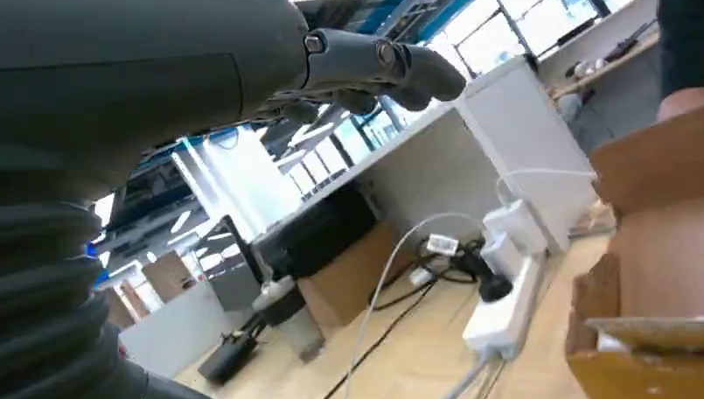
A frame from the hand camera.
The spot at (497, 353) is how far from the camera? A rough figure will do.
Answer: 348 mm
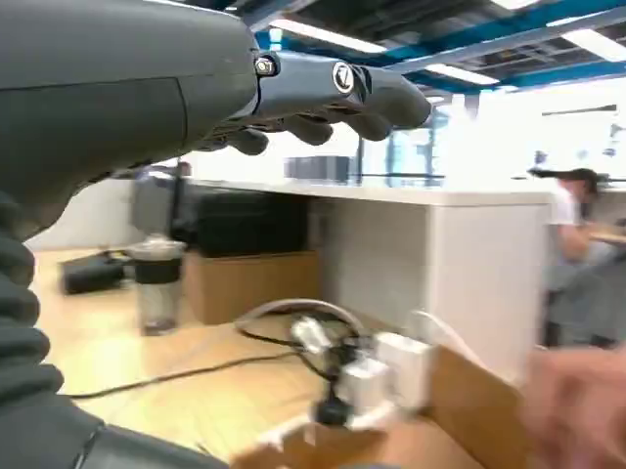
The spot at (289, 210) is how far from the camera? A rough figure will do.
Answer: 764 mm
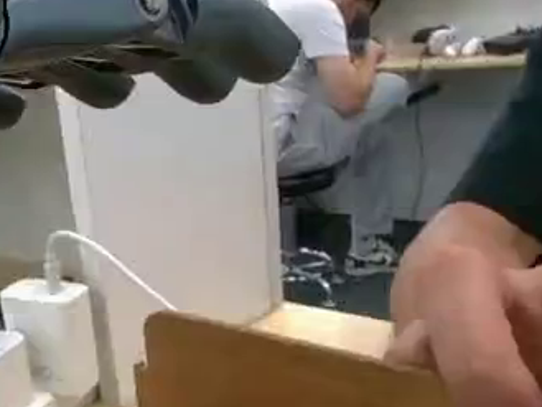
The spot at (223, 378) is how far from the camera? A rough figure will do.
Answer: 220 mm
